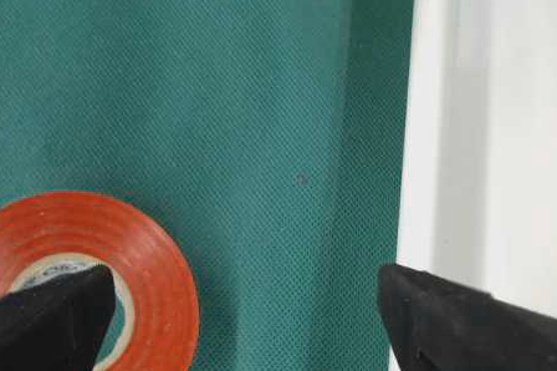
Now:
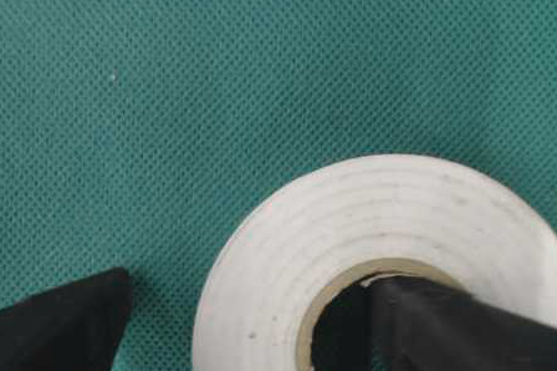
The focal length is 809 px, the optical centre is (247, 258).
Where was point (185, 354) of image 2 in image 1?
out of view
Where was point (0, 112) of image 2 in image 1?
out of view
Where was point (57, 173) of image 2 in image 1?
out of view
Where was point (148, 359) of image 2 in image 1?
out of view
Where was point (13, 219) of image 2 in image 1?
out of view
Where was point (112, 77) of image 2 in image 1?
out of view
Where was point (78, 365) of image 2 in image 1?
on the gripper
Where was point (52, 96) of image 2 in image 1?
out of view
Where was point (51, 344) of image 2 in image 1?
on the gripper
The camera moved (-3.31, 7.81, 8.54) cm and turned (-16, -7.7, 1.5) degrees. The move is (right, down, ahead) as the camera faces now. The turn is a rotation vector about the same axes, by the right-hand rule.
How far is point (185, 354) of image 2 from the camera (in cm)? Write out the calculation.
Match in image 1: out of view, so can't triangulate
Estimated depth ≈ 17.0 cm
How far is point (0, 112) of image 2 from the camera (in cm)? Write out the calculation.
Match in image 1: out of view, so can't triangulate
Estimated depth ≈ 16.7 cm
